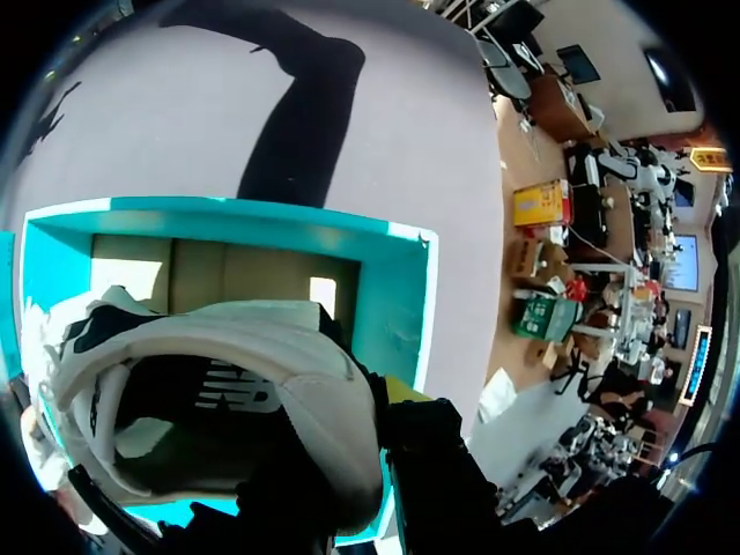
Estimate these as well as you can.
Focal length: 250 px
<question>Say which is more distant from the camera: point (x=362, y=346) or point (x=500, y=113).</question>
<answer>point (x=500, y=113)</answer>
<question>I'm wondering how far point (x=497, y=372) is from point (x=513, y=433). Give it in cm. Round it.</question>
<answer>86</answer>
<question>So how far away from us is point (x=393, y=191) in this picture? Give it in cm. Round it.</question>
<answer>28</answer>
